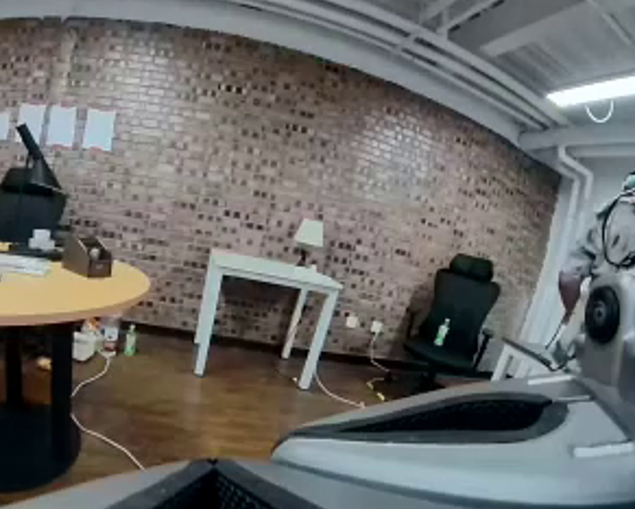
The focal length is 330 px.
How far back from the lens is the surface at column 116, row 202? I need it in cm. 210.0 centimeters
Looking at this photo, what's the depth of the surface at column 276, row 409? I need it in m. 1.825 meters
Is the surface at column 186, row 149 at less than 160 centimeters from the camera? no
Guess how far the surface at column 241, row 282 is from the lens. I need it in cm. 249.9 centimeters
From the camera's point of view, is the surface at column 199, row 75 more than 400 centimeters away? no
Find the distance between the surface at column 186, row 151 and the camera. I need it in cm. 225.2 centimeters
